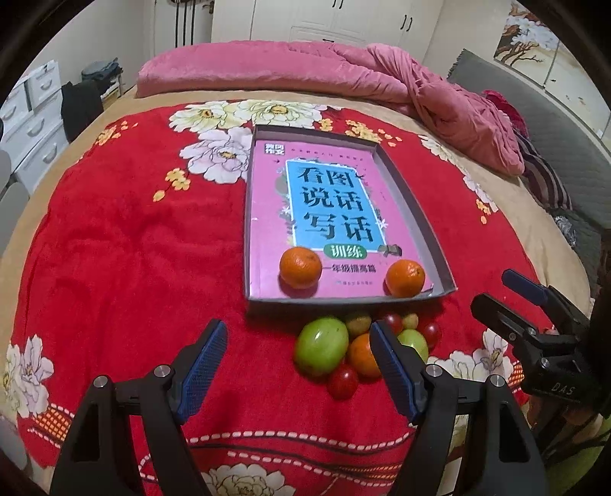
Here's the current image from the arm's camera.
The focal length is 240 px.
Q1. How far does the camera sit from the cherry tomato at (343, 382)? Use centimeters.
A1. 17.6 centimetres

Q2. Give the depth of the big green fruit at (322, 345) relative to the camera. Use centimeters.
A2. 17.8 centimetres

Q3. Looking at this photo, is the pink book at (324, 206) farther from the camera than the red floral blanket at (126, 244)? Return a boolean.
A3. True

Q4. Is it more than 50 centimetres from the camera to the grey tray at (431, 235)? Return a boolean.
A4. False

Q5. Depth-wise, pixel (463, 257) or pixel (280, 367): which comes first?
A5. Pixel (280, 367)

Q6. What is the distance between the camera and pixel (380, 121)? Use centimeters.
A6. 50.1 centimetres

Q7. Length of the straight line joining the pink book at (324, 206) and the grey tray at (431, 235)? Use centimeters.
A7. 14.7 centimetres

Q8. What is the distance between the camera and pixel (420, 208)? Use centimeters.
A8. 29.3 centimetres

